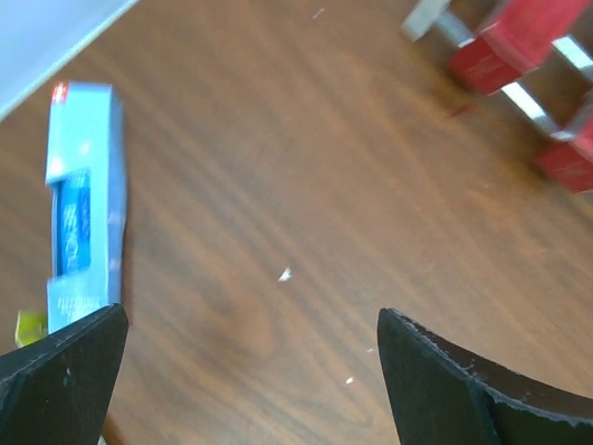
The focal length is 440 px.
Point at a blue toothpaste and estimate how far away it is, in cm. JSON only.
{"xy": [74, 191], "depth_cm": 28.0}
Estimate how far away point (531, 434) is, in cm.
6.3
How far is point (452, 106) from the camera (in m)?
0.34
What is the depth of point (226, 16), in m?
0.33
